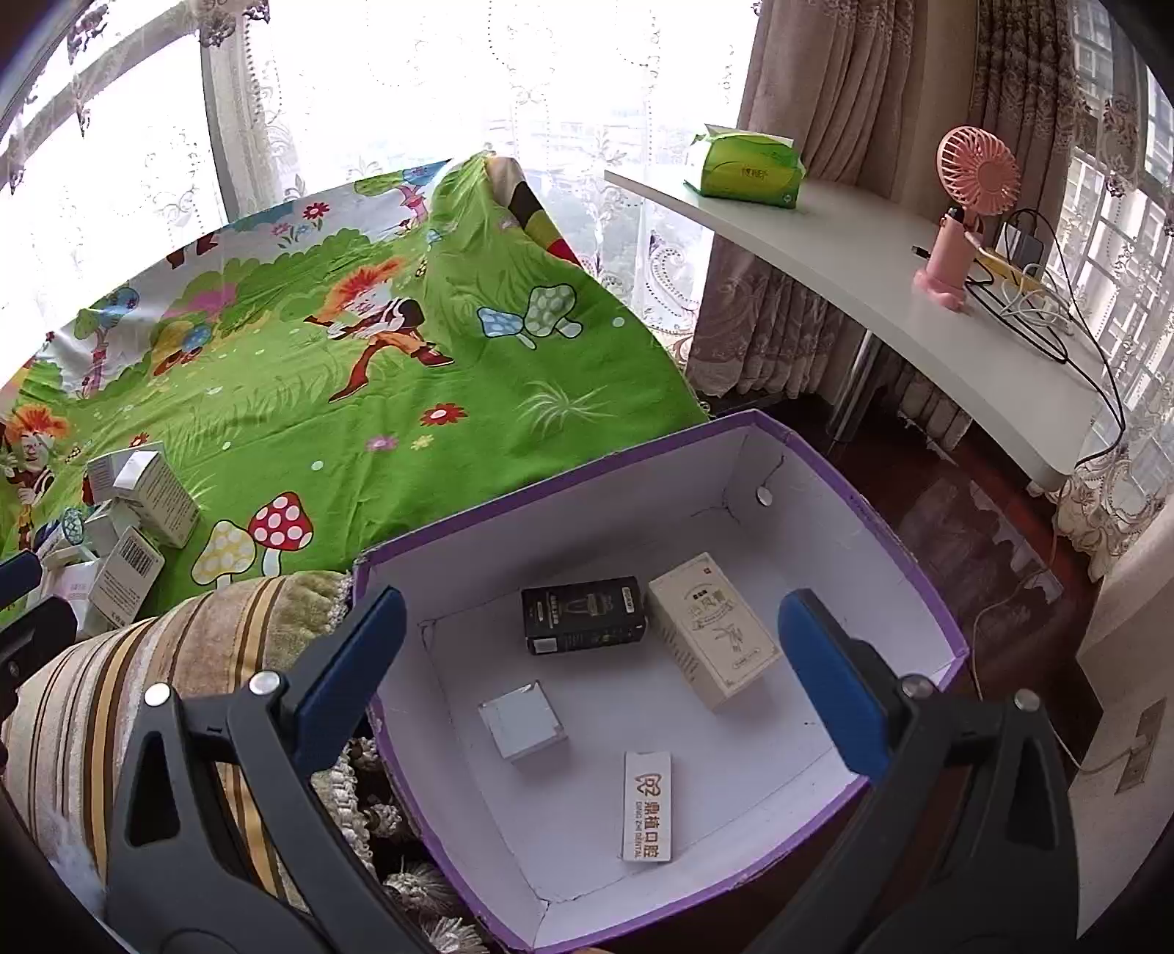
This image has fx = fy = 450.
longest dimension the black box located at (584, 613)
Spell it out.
eight centimetres
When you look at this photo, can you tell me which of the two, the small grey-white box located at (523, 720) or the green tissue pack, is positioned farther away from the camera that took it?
the green tissue pack
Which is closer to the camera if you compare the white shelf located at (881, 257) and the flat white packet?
the flat white packet
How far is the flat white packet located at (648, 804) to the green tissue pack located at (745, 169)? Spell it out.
sixty-two centimetres
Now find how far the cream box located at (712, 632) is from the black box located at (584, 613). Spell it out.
nine centimetres
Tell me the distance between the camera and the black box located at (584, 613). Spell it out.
twenty-nine centimetres
